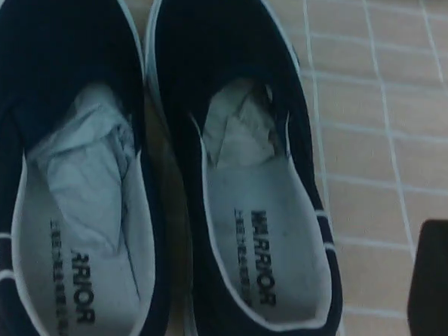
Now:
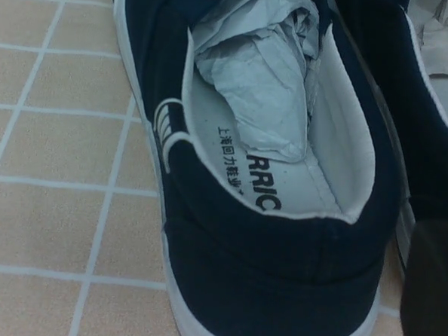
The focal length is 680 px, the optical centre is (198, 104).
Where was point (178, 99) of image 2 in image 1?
[8, 232]
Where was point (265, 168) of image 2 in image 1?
[85, 261]
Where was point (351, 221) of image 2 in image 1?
out of view
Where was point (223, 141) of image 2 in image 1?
[53, 234]
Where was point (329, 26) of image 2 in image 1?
[138, 152]
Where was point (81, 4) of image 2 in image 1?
out of view
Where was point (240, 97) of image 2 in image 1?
[68, 198]
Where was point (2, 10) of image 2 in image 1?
out of view
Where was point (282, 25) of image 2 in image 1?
[106, 136]
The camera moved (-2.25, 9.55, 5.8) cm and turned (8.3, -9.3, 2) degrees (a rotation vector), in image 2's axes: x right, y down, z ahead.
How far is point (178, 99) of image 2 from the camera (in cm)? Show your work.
Match in image 1: (8, 232)
Lens distortion: small
Without the rotation = (8, 232) rotated by (-8.3, 9.3, -2) degrees = (124, 337)
Shift in y = 337 - 99 = 238 px
Pixels from centre = 337 - 104 = 233 px
Depth = (focal length × move down - pixels from centre × move ahead) / shift = (680 × 9.55 - 233 × 5.8) / 238 = (6494 - 1351.4) / 238 = 5142.6 / 238 = 21.6 cm
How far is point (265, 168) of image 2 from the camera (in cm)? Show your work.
Match in image 1: (85, 261)
Lens distortion: small
Without the rotation = (85, 261) rotated by (-8.3, 9.3, -2) degrees = (201, 369)
Shift in y = 369 - 168 = 201 px
Pixels from centre = 369 - 104 = 265 px
Depth = (focal length × move down - pixels from centre × move ahead) / shift = (680 × 9.55 - 265 × 5.8) / 201 = (6494 - 1537) / 201 = 4957 / 201 = 24.7 cm
